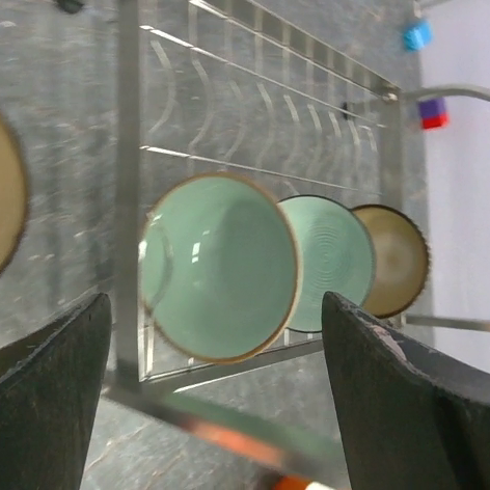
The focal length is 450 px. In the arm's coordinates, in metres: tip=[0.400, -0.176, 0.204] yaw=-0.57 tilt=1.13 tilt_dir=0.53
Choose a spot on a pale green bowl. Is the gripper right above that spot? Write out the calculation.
Pale green bowl: at (220, 267)
Where the gripper would land: (11, 284)
Offset right in the image ≈ 0.112 m
Offset up in the image ≈ 0.010 m
Image right, in the arm's axes = (cos(yaw), sin(yaw)) = (cos(-0.57), sin(-0.57)) = (0.842, -0.540)
Image up, in the arm's axes = (-sin(yaw), cos(yaw)) = (0.540, 0.842)
Move = offset right × image right + offset up × image up = 0.112 × (0.842, -0.540) + 0.010 × (0.540, 0.842) = (0.100, -0.052) m
Target = tip + move = (0.400, -0.176) + (0.100, -0.052) = (0.500, -0.228) m
Length of the move = √(0.100² + (-0.052)²) = 0.113 m
Lined up (within 0.02 m)? 0.113 ≥ 0.02, so no
